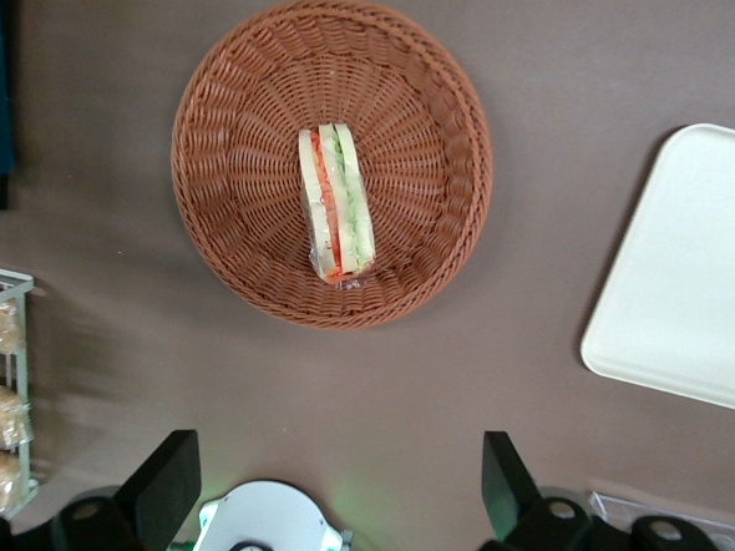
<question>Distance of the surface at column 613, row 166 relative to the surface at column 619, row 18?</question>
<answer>0.129 meters</answer>
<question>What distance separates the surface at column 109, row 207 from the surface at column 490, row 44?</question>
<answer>0.426 meters</answer>
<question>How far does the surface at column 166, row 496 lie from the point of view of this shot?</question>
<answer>0.126 meters</answer>
